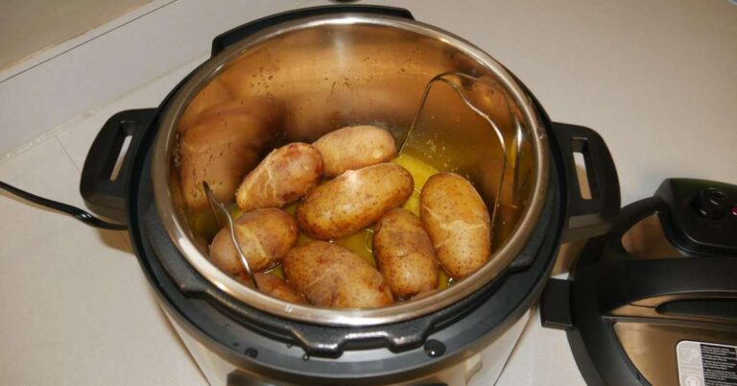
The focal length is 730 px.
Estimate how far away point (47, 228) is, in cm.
60.3
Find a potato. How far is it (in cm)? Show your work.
Position in the image: (353, 201)
Edges: (299, 225), (410, 175)
Apparent size = sqrt((410 - 299)^2 + (225 - 175)^2) = 122 px
True size: about 8.4 cm
Distance = focal length * true size / apparent size = 730 * 8.4 / 122 = 50.3 cm
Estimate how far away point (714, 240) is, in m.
0.505
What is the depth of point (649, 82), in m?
0.710
